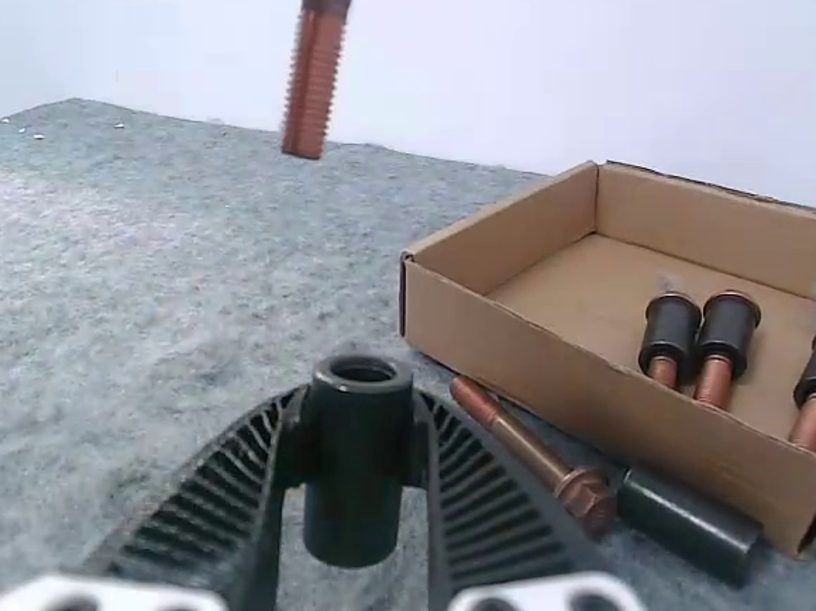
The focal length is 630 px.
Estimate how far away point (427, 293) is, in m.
0.237
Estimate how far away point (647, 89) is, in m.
0.383
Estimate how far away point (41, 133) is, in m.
0.539
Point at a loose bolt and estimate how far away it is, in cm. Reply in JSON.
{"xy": [532, 449], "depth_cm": 20.0}
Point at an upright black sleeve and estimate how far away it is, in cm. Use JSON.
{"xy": [354, 463], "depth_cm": 11.3}
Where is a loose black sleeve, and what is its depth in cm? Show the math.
Pixel: (687, 528)
Edges: (672, 552), (700, 497)
Size in the image = √((700 − 672)² + (552 − 497)²) = 62 px
Actual size ≈ 1.7 cm
Distance = focal length × actual size ÷ size in the image = 630 × 1.7 ÷ 62 = 17.3 cm
